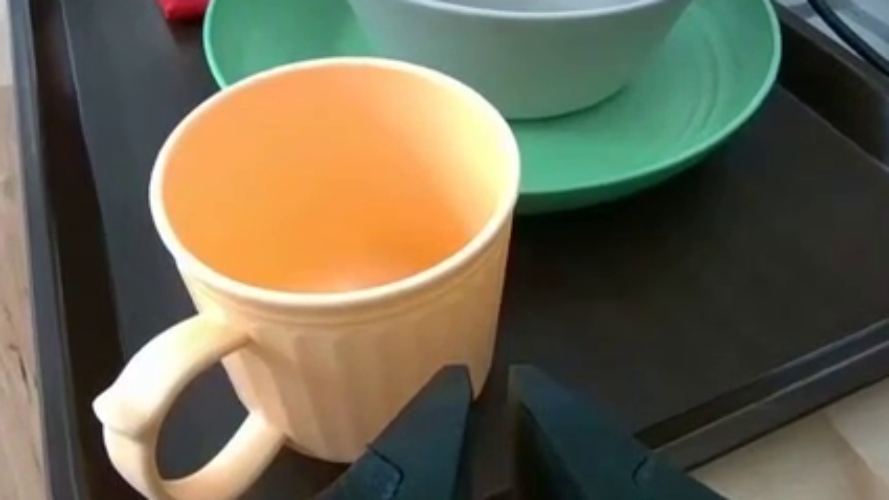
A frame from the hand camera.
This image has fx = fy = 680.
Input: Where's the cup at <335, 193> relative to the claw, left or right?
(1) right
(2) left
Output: 2
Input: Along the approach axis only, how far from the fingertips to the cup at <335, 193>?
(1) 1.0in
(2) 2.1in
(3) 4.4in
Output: 3
